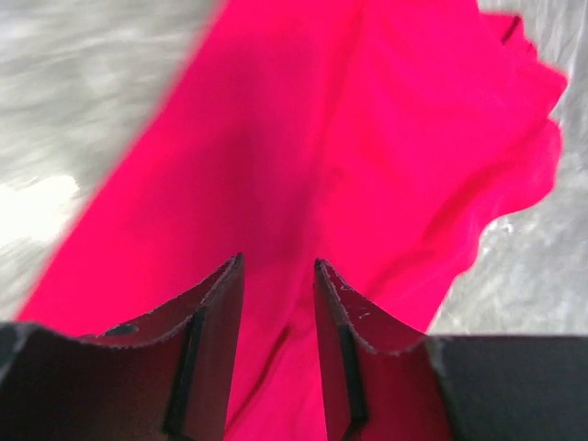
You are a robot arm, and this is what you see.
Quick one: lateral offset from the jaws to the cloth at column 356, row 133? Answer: right by 41 millimeters
